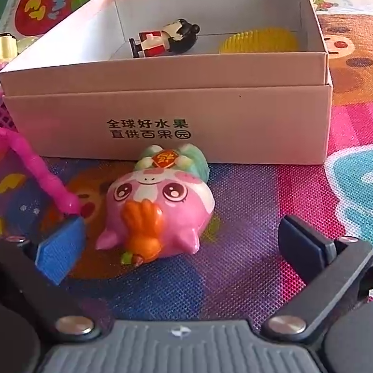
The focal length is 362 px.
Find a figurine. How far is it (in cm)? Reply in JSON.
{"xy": [167, 40], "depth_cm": 32.6}
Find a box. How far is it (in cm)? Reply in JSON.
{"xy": [175, 121], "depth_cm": 19.6}
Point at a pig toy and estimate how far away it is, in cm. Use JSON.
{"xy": [158, 210], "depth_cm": 14.4}
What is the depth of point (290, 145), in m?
0.19
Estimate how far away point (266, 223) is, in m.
0.17
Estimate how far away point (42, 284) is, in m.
0.07
